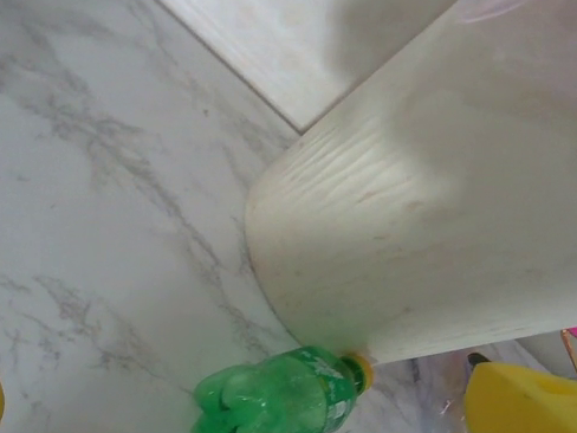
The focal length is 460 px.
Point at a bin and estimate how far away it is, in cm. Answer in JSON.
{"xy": [419, 231], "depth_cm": 28.7}
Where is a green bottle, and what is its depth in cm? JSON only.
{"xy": [279, 408], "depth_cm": 27.4}
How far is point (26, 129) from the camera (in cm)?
30.9
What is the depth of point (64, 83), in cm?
34.7
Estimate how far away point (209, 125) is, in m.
0.441
